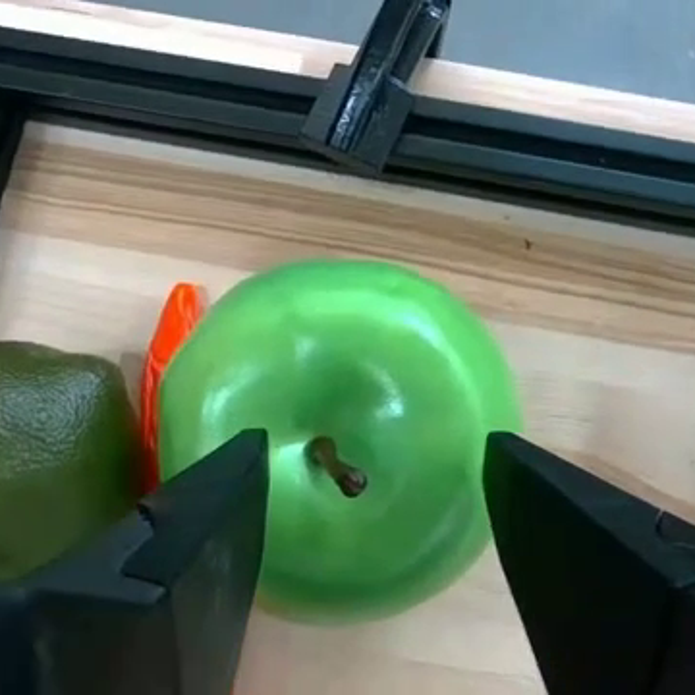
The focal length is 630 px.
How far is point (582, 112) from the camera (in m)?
0.204
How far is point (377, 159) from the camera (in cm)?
18.2
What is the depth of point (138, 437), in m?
0.162
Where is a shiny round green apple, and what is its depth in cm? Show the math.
Pixel: (336, 435)
Edge pixels: (313, 262), (359, 620)
Apparent span = sqrt((359 - 313)**2 + (620 - 262)**2) = 361 px
Actual span ~ 7.1 cm
Distance = focal length * actual span / apparent span = 630 * 7.1 / 361 = 12.4 cm
